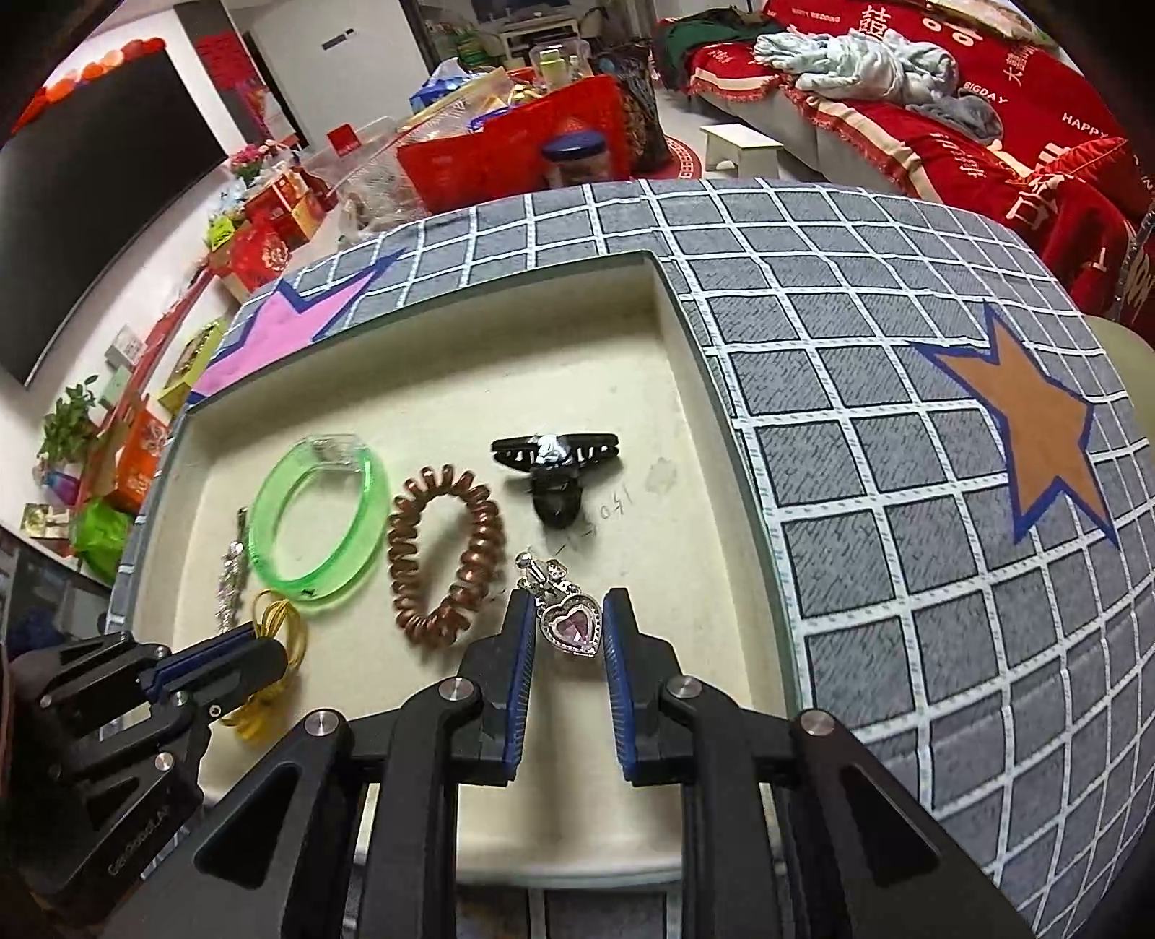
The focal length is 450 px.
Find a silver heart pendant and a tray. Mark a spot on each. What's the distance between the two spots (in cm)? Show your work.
Silver heart pendant: pixel (571, 624), depth ≈ 12.8 cm
Tray: pixel (575, 347), depth ≈ 18.8 cm
Difference in the image plane ≈ 10.3 cm
Depth difference = 18.8 − 12.8 = 6.0 cm
Distance = √(difference in the image plane² + depth difference²) = √(10.3² + 6.0²) = 11.9 cm
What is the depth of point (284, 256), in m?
1.693
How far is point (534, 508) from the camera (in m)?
0.147
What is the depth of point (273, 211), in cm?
157.9
